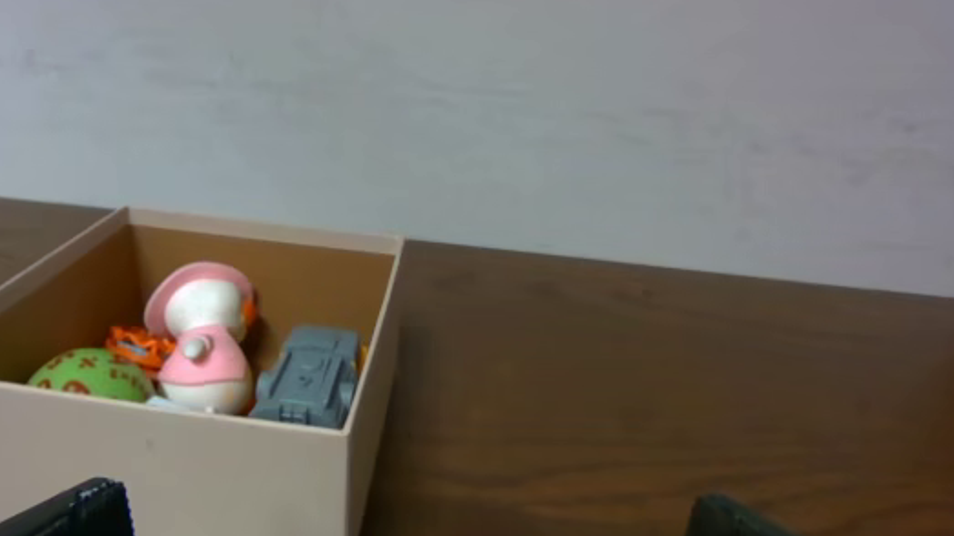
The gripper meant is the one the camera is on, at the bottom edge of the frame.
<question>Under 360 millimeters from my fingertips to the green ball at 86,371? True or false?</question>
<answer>True</answer>
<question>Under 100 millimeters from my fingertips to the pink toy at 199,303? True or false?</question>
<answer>False</answer>
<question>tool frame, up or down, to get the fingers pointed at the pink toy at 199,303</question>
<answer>Down</answer>
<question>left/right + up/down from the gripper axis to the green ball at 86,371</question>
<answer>156 millimeters left, then 73 millimeters down</answer>
